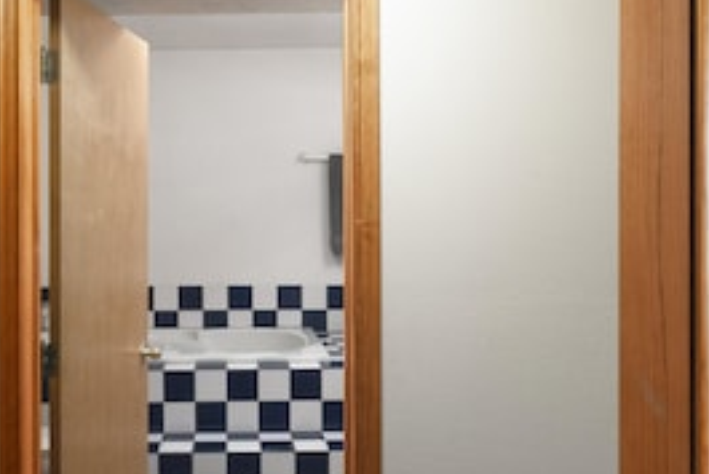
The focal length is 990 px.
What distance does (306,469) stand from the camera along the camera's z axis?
449 cm

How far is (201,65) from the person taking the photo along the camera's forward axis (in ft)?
17.5

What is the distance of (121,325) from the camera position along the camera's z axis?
316 centimetres

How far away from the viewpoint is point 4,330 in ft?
7.69

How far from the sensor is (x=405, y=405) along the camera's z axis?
2423 mm

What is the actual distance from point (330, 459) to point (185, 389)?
2.42 ft

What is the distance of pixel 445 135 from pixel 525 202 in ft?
0.83

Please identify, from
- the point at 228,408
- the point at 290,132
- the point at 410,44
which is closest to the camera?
the point at 410,44

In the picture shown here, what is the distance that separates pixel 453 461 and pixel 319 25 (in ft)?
10.1

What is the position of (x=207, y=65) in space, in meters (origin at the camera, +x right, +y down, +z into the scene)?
(-0.80, -0.93, 5.34)

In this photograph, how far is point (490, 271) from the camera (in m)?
2.45

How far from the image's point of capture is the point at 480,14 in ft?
7.95

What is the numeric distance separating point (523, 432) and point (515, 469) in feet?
0.31

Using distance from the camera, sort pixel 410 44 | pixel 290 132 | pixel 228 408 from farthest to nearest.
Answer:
pixel 290 132 → pixel 228 408 → pixel 410 44

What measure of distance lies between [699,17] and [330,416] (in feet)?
12.3

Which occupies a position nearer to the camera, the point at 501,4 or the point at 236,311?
the point at 501,4

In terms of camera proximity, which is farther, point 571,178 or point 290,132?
point 290,132

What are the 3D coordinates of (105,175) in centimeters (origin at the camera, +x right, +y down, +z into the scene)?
(-77, -19, 302)

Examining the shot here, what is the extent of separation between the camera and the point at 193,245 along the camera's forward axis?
17.5 ft

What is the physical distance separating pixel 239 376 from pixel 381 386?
7.46 ft

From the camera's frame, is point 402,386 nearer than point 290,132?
Yes

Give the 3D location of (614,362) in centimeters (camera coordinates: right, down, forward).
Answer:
(62, 30, 247)

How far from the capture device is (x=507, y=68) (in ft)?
7.96
